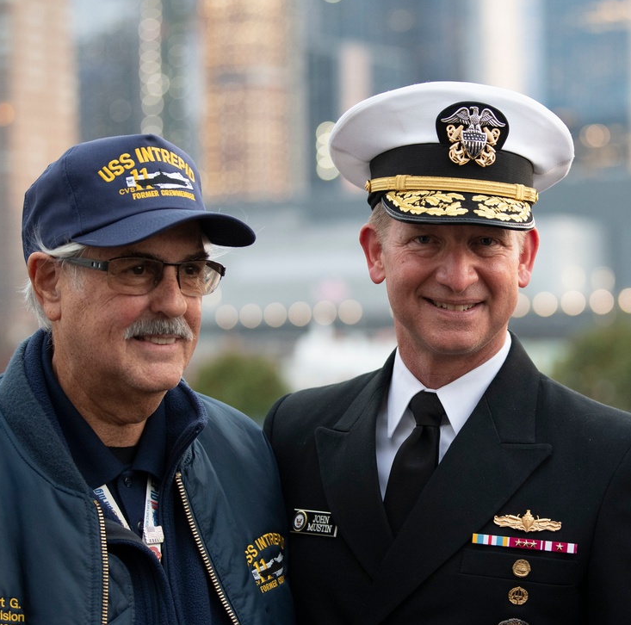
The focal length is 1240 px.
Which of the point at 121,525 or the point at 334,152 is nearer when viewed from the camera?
the point at 121,525

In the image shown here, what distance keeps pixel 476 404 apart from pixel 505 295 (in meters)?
0.32

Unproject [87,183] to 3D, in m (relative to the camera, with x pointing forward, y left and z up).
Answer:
(2.91, 0.54, 0.30)

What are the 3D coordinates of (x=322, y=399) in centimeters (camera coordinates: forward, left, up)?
(367, -2, -26)

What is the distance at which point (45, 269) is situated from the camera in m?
3.00

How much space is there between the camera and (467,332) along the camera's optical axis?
10.3 feet

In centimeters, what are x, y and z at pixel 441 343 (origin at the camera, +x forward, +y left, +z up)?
(317, -32, -8)

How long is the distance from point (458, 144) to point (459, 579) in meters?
1.12

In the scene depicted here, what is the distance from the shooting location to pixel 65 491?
282 cm

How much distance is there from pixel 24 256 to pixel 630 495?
161 cm

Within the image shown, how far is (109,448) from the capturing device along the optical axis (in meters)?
3.03

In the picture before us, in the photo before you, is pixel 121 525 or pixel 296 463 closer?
pixel 121 525

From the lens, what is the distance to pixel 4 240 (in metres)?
57.4

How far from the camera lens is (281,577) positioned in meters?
3.28

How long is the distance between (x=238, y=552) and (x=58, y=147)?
60.7 m

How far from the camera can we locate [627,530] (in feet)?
9.72

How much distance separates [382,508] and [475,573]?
0.96 ft

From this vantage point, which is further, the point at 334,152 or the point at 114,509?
the point at 334,152

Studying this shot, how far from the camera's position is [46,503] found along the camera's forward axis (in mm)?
2803

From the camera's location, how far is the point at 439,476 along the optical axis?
3.16m

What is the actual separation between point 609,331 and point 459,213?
141 ft
